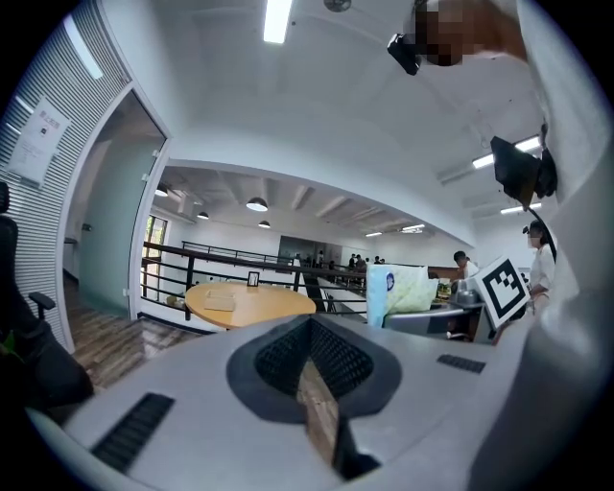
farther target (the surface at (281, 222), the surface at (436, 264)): the surface at (281, 222)
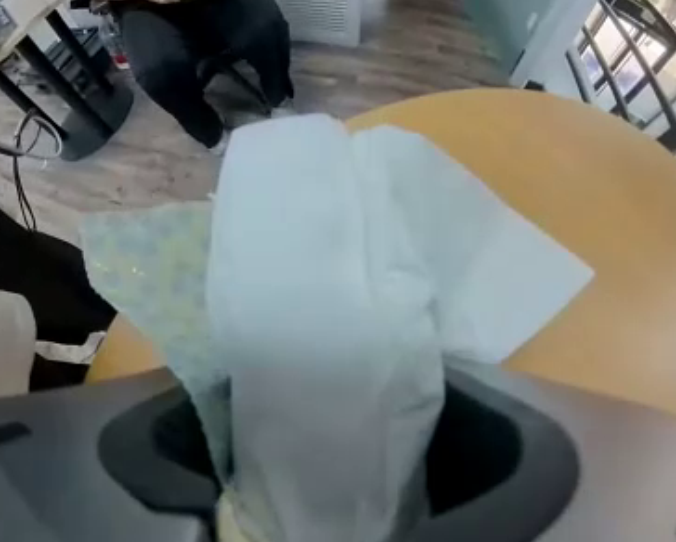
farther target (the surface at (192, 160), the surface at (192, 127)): the surface at (192, 160)
